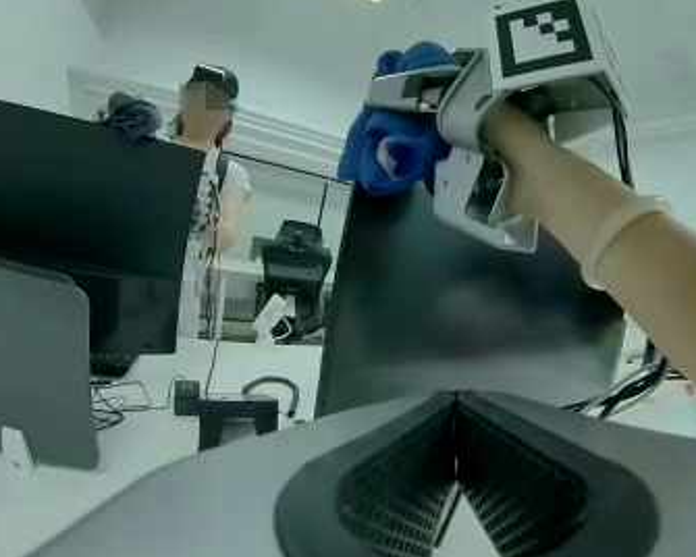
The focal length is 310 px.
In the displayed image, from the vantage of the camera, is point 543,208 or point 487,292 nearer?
point 543,208

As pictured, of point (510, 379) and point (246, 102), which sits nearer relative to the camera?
point (510, 379)

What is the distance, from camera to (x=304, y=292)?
256.6 cm

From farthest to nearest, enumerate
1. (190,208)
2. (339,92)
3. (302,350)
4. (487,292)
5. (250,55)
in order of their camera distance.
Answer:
(339,92) → (250,55) → (302,350) → (190,208) → (487,292)

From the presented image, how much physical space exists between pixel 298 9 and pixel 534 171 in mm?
3505

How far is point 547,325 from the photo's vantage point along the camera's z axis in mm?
414

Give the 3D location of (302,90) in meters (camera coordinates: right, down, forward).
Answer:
(-0.561, -1.880, 2.986)

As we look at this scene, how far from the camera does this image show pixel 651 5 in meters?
1.121

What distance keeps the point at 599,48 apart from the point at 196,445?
68.8 centimetres

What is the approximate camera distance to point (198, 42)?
2.573 m

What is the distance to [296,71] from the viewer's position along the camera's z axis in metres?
2.920

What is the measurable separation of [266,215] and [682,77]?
4629mm

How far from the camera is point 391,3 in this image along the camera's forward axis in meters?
2.270

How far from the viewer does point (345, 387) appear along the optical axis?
0.327 meters

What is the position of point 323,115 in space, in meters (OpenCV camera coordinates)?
(-0.332, -1.676, 3.114)

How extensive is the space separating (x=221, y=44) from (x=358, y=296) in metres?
3.469

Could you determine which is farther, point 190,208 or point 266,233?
point 266,233

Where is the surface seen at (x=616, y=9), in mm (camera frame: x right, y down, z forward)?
(2004, -2228, 1358)

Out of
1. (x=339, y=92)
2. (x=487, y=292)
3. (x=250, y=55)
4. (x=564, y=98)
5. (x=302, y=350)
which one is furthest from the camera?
(x=339, y=92)

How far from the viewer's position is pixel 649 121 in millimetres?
1983

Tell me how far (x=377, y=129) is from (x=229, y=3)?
3.617 metres

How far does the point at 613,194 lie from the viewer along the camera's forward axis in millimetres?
132

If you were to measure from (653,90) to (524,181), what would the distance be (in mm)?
3943
